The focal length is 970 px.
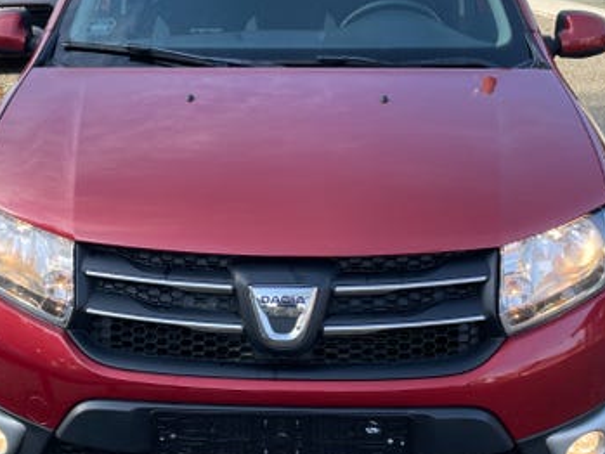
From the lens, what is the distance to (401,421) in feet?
7.16

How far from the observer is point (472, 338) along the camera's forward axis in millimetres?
2253

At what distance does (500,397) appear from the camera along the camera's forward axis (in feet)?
7.27

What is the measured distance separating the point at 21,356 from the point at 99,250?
0.31m

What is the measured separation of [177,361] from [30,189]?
593mm

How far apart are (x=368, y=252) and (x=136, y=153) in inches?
27.6

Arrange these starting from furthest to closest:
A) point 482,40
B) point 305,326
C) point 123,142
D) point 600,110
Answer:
point 600,110
point 482,40
point 123,142
point 305,326

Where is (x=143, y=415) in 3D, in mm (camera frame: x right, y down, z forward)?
(-359, 422, 2160)

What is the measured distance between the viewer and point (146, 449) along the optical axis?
7.17 ft

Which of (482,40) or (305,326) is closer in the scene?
(305,326)

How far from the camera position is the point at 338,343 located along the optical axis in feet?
7.22

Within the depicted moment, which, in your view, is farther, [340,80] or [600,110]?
[600,110]

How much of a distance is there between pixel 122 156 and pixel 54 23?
3.64ft

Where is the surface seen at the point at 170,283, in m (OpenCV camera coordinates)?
(-0.30, 0.13, 2.18)

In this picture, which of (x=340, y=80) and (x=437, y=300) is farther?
(x=340, y=80)

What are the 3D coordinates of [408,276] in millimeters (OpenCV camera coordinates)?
(237, 111, 2209)

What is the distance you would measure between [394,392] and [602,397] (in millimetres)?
568

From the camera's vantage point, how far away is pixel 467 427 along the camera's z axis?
2.20 m

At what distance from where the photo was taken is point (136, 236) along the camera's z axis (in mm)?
2211

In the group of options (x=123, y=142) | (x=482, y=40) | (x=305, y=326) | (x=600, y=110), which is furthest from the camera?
(x=600, y=110)

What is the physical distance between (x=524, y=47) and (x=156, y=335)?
5.64 feet

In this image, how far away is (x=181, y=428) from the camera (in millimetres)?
2177

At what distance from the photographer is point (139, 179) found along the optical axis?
7.78 ft
